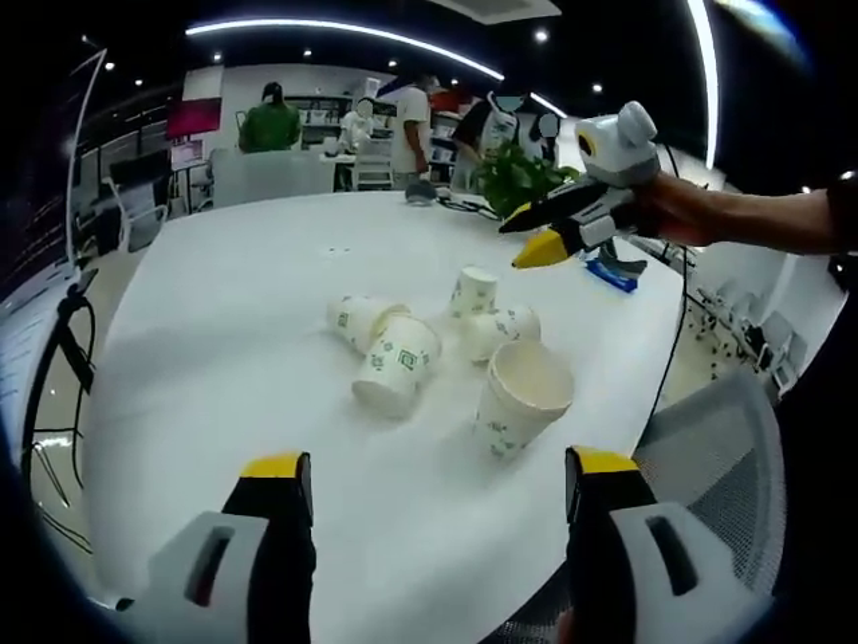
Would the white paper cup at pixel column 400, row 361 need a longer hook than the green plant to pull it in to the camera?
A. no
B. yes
A
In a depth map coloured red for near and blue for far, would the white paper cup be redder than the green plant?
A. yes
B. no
A
